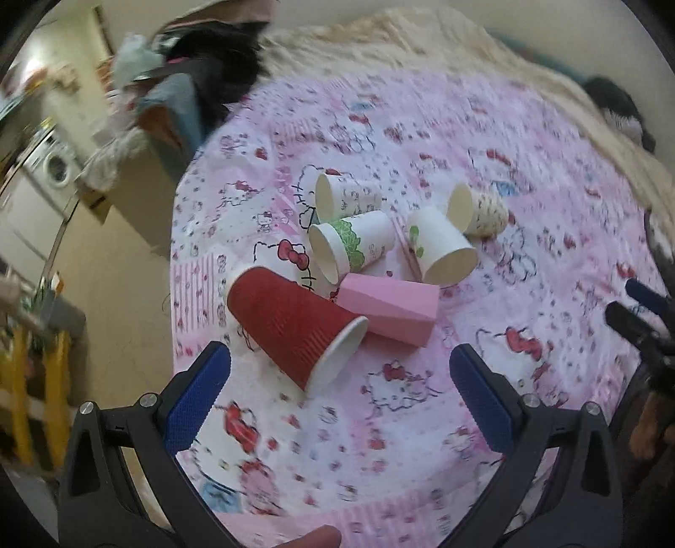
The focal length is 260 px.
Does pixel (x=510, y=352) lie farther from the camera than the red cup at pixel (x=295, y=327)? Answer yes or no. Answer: yes
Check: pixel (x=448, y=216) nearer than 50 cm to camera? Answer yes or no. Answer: yes
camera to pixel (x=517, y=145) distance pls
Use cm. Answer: 44.2 cm
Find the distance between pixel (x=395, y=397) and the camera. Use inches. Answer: 9.4 in
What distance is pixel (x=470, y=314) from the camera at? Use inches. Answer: 11.2 in
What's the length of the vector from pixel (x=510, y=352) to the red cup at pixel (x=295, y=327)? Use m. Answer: 0.244 m
